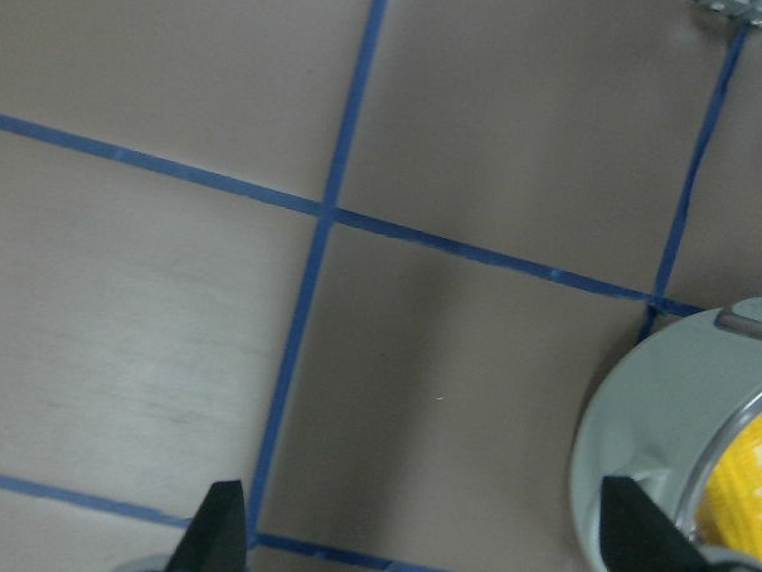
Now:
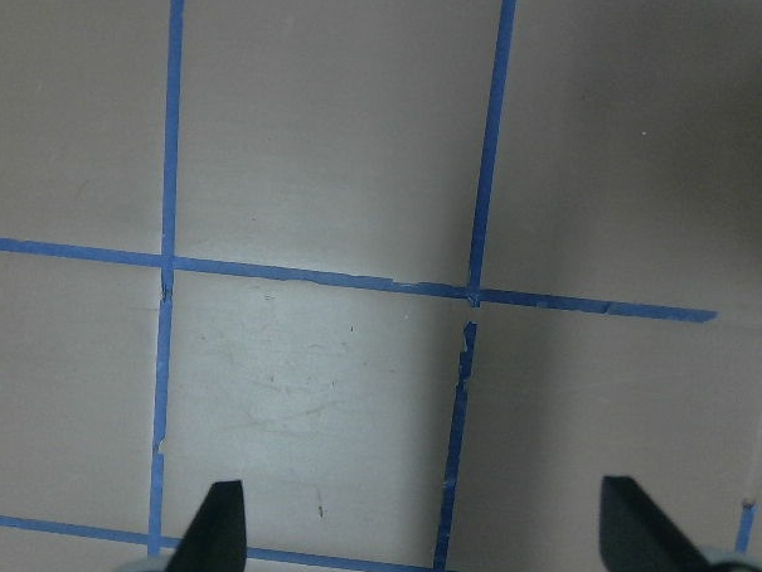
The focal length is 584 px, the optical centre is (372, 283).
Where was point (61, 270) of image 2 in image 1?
out of view
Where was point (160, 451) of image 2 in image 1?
out of view
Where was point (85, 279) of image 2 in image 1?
out of view
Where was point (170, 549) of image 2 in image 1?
on the gripper
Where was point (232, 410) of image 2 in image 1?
out of view
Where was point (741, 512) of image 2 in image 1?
out of view
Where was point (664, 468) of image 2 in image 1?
out of view
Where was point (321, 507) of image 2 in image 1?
out of view
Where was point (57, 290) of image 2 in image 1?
out of view
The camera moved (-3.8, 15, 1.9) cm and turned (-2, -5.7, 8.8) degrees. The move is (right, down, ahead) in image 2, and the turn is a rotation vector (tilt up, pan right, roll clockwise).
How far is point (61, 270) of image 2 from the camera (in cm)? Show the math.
In image 1: out of view, so can't triangulate
Depth by eye: about 45.4 cm
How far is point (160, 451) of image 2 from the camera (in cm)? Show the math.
In image 1: out of view, so can't triangulate
Depth by eye: about 47.3 cm
